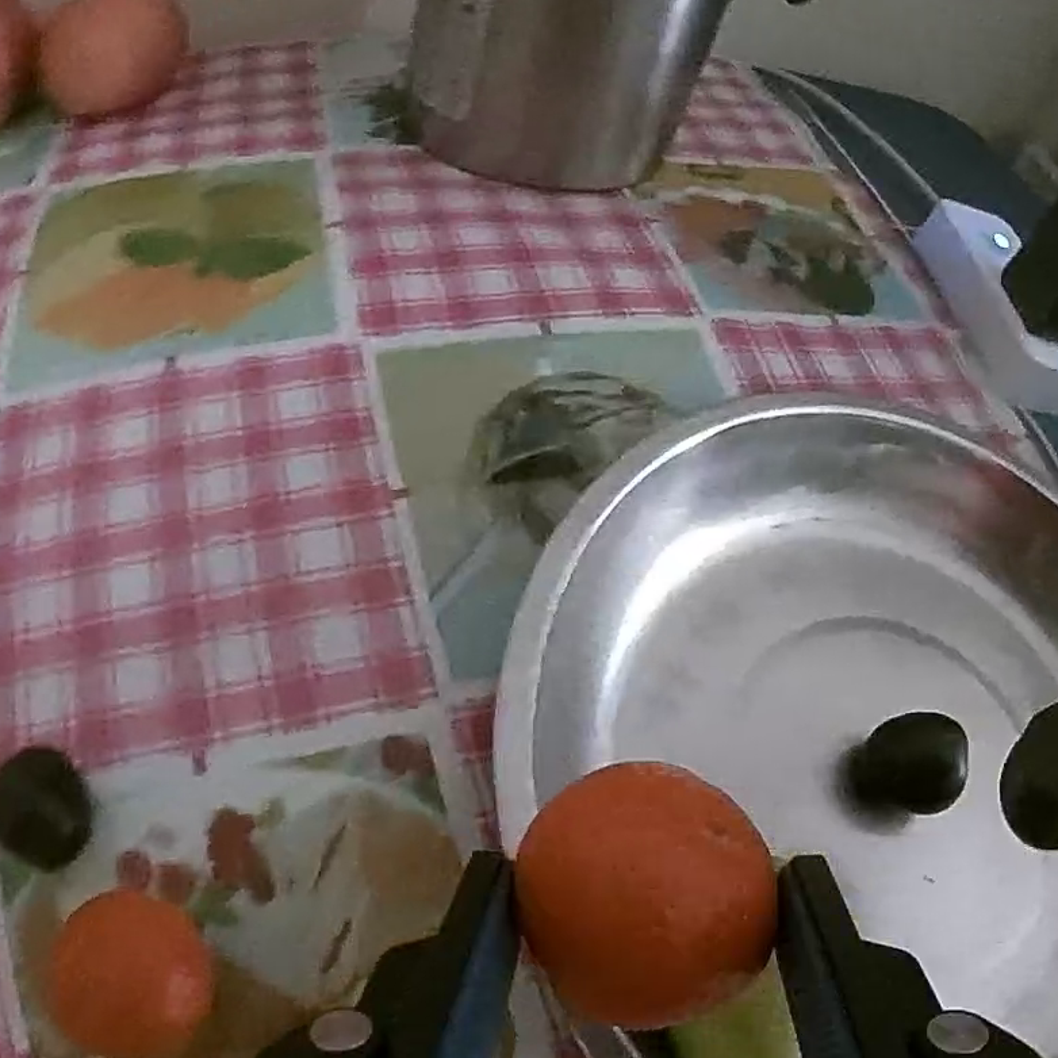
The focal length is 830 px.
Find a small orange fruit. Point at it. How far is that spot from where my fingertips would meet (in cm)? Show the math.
Where the fingertips would meet: at (636, 871), depth ≈ 13.1 cm
Small orange fruit: at (641, 884), depth ≈ 10.6 cm
Ahead = object depth - fingertip depth = 10.6 - 13.1 = -2.5 cm
Right of the fingertips ≈ 0.1 cm
Down from the fingertips ≈ -0.5 cm
Distance = sqrt(ahead^2 + right^2 + down^2) = sqrt((-2.5)^2 + 0.1^2 + (-0.5)^2) = 2.6 cm
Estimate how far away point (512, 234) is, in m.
0.280
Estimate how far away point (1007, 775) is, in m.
0.160
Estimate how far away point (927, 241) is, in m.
0.359
